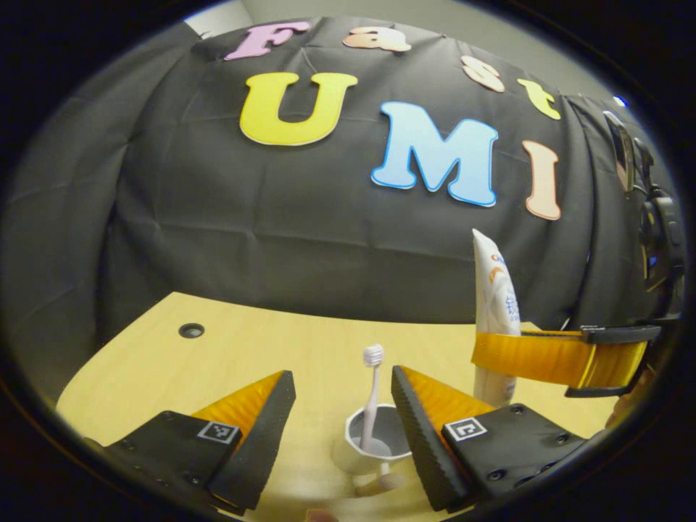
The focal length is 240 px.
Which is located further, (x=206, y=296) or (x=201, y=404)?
(x=206, y=296)

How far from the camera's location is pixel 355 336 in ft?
1.69

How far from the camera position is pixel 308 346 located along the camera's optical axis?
453mm

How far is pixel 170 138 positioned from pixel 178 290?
0.58 metres

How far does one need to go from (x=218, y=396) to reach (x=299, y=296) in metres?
0.40

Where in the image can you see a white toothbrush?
(371, 391)

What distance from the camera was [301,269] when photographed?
613 mm

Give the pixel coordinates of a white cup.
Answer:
(351, 451)

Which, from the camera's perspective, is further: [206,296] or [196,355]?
[206,296]

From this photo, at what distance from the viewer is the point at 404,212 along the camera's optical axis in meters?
0.59

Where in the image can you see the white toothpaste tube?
(494, 304)

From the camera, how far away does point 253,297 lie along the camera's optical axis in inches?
24.69

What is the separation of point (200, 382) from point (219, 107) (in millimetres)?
810

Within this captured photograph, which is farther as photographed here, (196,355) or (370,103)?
(370,103)

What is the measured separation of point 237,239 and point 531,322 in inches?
41.42

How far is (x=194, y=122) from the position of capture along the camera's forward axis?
1.570 feet

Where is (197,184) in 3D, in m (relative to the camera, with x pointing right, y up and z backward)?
(-0.431, 0.257, -0.535)

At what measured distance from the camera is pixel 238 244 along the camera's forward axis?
588mm

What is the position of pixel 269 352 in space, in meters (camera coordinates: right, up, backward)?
(-0.154, -0.205, -0.406)

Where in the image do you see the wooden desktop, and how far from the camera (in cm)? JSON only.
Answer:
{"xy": [220, 362], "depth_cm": 34.1}

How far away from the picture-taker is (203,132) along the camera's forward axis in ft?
1.62
